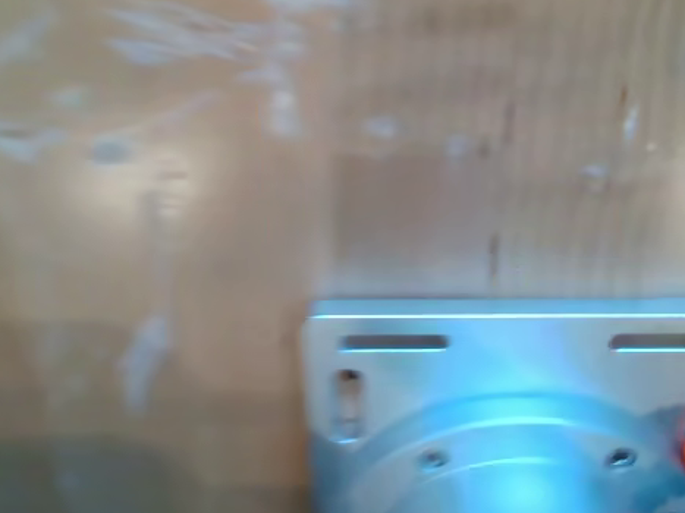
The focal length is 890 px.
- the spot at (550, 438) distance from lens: 296 mm.
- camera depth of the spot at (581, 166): 264 mm.
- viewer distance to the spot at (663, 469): 313 mm.
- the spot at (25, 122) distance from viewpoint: 255 mm.
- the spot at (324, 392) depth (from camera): 299 mm.
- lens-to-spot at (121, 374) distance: 306 mm.
